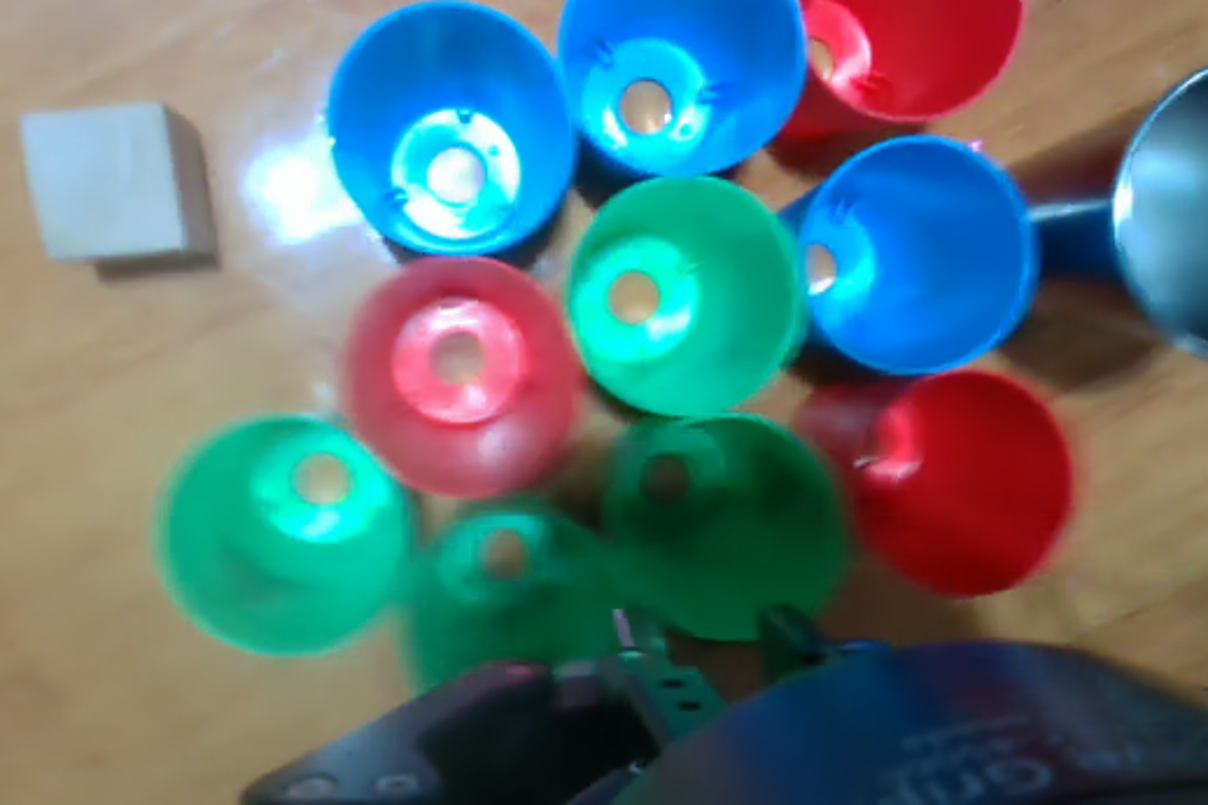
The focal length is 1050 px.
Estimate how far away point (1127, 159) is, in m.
0.30
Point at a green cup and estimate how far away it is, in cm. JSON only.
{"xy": [689, 276], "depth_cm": 42.4}
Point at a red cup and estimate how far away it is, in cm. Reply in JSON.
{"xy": [943, 444], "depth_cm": 42.4}
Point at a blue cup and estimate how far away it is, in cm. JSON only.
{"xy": [451, 124], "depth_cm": 41.5}
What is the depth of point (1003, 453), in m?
0.39
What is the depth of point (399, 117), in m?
0.40
